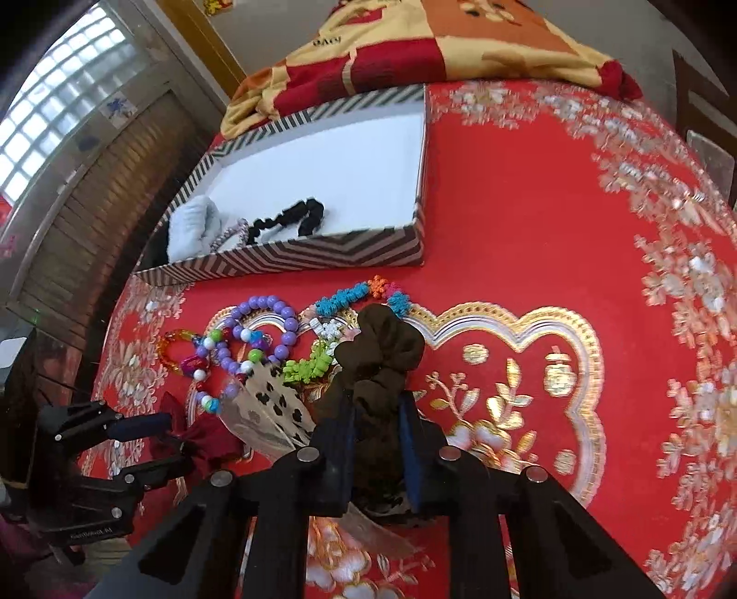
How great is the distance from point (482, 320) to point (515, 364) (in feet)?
0.10

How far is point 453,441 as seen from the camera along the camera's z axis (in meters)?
0.13

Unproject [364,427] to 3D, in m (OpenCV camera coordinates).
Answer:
(-0.003, 0.042, 0.113)

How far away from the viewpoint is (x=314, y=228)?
0.694 ft

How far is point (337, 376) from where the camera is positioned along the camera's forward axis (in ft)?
0.42

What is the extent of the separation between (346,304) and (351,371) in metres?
0.06

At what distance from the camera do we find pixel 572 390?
0.12 metres

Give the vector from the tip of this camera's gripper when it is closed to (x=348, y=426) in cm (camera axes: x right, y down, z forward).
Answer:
(-0.9, -0.3, -3.8)

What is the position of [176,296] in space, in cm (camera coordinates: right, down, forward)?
(-20.9, -3.2, 25.1)

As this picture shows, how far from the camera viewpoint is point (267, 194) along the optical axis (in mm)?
261

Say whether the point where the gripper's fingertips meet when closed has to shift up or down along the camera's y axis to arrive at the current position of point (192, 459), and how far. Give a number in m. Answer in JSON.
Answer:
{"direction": "down", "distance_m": 0.054}

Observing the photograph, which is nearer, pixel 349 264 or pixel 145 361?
pixel 349 264

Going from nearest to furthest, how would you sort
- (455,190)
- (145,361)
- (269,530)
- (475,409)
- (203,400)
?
(269,530), (475,409), (203,400), (455,190), (145,361)

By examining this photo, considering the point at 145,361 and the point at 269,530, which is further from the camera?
the point at 145,361

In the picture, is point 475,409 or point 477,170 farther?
point 477,170

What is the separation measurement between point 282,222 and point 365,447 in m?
0.19

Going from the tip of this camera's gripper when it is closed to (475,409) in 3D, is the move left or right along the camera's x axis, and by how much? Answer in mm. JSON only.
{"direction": "right", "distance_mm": 50}

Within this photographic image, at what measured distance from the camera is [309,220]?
0.20 meters

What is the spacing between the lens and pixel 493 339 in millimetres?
140

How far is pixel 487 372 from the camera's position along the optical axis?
5.30 inches

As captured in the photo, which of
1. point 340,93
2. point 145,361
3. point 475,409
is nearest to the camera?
point 475,409

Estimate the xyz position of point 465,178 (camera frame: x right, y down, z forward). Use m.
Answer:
(0.074, -0.116, 0.191)

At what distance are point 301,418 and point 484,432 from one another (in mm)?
91

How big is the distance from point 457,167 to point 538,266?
0.11 metres

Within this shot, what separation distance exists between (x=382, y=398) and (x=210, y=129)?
84.1 cm

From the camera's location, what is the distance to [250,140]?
0.31 m

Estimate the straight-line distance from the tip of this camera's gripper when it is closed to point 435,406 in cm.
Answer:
3.2
